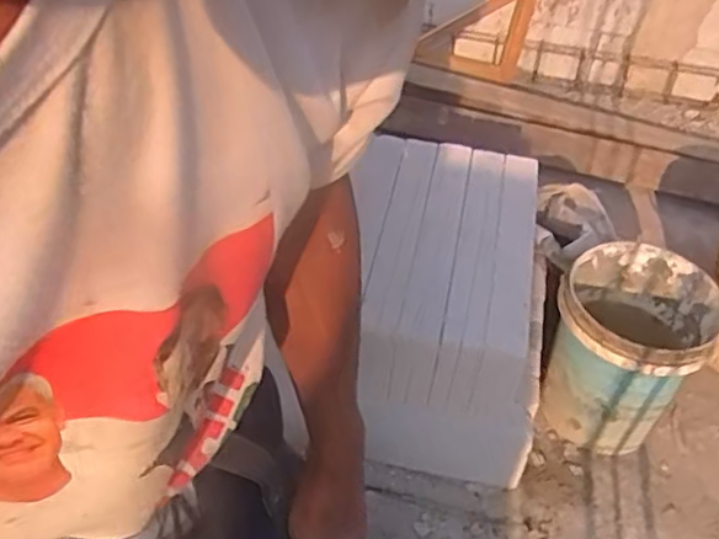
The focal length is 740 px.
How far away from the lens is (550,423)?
5.242 ft

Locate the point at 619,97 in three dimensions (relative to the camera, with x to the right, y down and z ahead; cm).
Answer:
(88.7, -58.4, 251.2)

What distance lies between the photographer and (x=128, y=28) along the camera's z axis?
0.686 ft

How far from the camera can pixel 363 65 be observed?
0.290 metres

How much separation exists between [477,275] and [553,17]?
1406mm

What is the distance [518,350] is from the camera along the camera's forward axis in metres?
1.268

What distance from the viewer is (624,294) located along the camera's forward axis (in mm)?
1593

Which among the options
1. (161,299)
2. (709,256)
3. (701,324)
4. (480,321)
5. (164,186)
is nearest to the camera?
(164,186)

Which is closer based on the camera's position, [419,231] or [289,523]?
[289,523]

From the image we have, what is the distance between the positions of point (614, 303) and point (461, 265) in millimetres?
392

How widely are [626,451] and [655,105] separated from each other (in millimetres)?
1396

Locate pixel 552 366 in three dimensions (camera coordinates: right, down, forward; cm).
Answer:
(41.4, 20.8, 158.8)

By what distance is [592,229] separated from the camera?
1.655 meters

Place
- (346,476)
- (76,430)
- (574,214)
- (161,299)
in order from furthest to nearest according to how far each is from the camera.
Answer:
(574,214) > (346,476) > (76,430) > (161,299)

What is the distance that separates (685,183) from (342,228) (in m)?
1.943

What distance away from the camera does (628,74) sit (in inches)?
99.24

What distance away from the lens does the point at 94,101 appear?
21.0 centimetres

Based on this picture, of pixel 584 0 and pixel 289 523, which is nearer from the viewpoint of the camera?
pixel 289 523

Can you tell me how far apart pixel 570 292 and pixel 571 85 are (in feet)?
4.480

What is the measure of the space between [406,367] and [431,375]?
45mm

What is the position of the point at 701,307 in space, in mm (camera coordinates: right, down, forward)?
(697, 77, 1502)

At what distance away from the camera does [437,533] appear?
142.3 centimetres

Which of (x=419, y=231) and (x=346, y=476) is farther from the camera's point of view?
(x=419, y=231)
